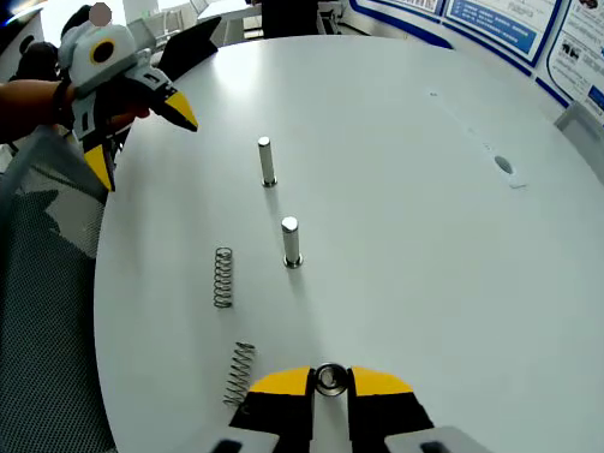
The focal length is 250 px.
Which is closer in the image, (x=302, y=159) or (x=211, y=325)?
(x=211, y=325)

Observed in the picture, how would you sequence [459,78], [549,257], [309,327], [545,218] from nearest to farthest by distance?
[309,327] < [549,257] < [545,218] < [459,78]

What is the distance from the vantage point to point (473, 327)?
17.7 cm

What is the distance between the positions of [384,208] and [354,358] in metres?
0.150

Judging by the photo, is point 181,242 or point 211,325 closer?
point 211,325

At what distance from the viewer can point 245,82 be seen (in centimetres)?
42.6

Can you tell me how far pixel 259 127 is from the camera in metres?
0.332

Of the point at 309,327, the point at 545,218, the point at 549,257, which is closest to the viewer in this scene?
the point at 309,327

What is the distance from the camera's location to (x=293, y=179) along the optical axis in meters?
0.273

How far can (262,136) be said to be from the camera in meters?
0.320

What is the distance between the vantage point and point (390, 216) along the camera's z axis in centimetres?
24.5

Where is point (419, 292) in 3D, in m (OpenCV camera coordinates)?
(0.102, 0.057, 0.199)

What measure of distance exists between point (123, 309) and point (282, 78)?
0.448 m

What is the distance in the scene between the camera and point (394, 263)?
0.707 ft

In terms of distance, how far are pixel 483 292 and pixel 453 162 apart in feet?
0.613

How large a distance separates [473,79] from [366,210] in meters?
0.671

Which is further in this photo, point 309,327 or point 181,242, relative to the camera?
point 181,242

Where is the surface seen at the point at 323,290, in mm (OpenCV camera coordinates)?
(17, 52, 204)

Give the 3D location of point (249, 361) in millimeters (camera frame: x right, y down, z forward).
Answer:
(-43, 101, 172)

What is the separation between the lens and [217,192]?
0.873 feet

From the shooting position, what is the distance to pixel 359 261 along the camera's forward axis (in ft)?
0.715

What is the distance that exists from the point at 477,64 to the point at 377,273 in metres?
1.037
